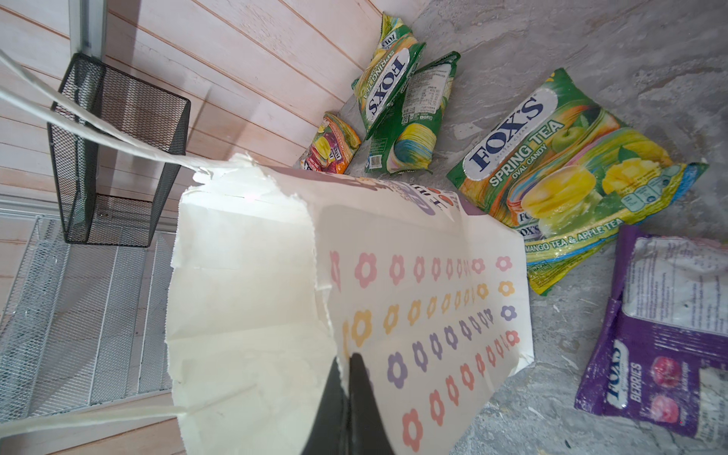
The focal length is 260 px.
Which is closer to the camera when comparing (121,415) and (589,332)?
(589,332)

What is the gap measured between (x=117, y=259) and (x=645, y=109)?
0.930m

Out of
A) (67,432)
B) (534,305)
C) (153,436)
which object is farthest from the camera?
(153,436)

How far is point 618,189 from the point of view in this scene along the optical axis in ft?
0.631

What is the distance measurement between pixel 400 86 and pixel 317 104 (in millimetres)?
216

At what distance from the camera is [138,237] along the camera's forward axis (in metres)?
0.562

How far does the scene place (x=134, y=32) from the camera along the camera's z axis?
1.177 feet

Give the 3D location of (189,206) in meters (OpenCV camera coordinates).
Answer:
(-0.117, -0.012, 0.189)

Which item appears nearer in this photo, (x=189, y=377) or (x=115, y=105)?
(x=189, y=377)

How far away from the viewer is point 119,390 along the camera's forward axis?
53.4cm

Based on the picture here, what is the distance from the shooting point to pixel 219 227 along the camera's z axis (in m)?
0.198

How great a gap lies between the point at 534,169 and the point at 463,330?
16.9cm

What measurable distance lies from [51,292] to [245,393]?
1.935 feet

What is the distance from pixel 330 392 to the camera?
7.1 cm

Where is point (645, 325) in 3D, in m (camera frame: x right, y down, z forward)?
(0.203, 0.065, 0.173)

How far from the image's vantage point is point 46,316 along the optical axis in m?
0.480

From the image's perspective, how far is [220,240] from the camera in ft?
0.662
